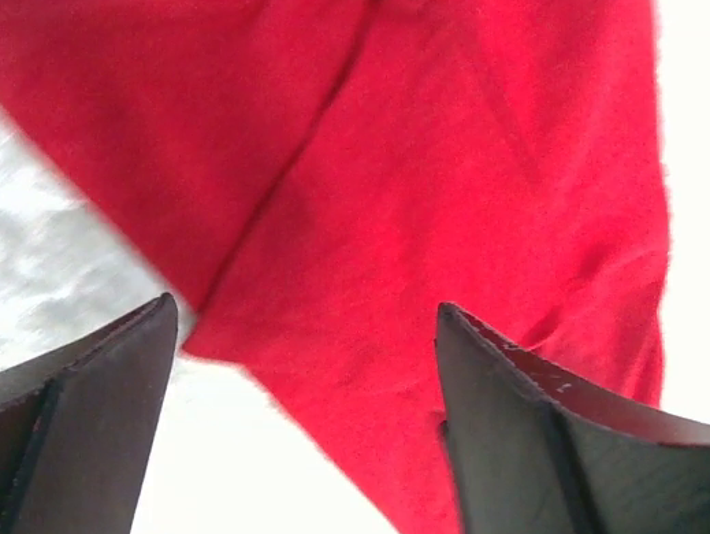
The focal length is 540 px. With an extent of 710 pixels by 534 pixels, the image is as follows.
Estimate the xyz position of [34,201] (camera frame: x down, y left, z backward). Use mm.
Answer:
(-23, 116, -186)

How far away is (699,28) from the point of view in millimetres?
269

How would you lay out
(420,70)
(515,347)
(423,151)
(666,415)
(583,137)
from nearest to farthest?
(666,415), (515,347), (420,70), (423,151), (583,137)

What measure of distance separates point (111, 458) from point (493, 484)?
73mm

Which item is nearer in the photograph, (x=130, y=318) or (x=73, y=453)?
(x=73, y=453)

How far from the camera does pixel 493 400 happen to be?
0.100 metres

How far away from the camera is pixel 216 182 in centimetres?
20.9

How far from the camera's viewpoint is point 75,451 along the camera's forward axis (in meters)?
0.089

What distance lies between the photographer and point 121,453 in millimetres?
108

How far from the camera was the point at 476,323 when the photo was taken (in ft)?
0.414

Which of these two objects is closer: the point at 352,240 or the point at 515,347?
the point at 515,347

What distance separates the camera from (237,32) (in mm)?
181

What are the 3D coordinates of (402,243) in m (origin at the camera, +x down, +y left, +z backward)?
(-0.012, -0.023, -0.265)

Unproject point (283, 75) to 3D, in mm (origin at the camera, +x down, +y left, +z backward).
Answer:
(-71, 27, -196)

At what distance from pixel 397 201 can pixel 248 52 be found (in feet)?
0.319

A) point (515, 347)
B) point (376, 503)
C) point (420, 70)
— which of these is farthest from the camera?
point (376, 503)

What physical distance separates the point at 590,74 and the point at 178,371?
0.790 ft

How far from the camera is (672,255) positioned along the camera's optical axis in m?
0.370

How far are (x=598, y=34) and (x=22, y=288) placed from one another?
26.8 centimetres

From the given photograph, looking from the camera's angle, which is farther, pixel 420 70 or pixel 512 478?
pixel 420 70

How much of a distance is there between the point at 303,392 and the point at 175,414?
0.068 metres

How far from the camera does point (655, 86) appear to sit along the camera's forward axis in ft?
0.903

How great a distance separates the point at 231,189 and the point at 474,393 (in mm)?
137
